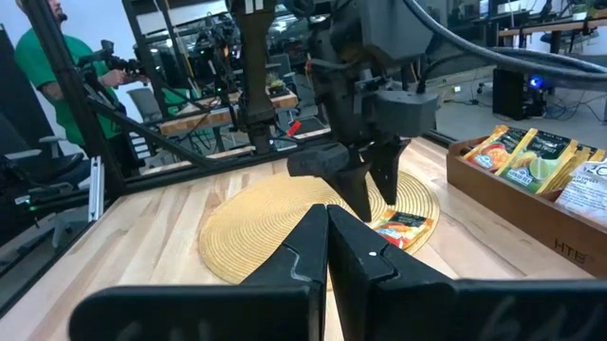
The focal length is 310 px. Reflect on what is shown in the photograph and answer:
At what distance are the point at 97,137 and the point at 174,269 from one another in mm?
447

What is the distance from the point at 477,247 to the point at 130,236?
53.8cm

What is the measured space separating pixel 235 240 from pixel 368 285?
42.2 cm

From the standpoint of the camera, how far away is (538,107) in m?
2.92

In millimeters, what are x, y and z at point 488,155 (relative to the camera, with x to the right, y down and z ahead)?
(261, -20, 426)

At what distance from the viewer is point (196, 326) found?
0.04m

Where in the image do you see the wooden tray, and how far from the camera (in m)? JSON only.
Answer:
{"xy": [531, 204], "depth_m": 0.331}

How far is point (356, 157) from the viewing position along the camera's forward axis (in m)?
0.30

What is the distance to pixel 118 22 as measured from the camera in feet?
10.92

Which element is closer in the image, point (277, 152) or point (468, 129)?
point (277, 152)

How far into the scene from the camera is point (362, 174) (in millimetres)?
312

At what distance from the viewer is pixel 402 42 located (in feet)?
0.78

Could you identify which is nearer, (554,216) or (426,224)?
(554,216)

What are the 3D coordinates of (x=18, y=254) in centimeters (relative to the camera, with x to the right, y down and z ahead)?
(-233.3, 69.4, 251.1)

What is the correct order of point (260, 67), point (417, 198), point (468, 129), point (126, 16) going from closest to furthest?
point (417, 198) < point (260, 67) < point (468, 129) < point (126, 16)

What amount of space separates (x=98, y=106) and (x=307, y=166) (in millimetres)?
615

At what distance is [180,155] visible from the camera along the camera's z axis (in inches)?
29.07

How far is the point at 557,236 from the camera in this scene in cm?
30.6
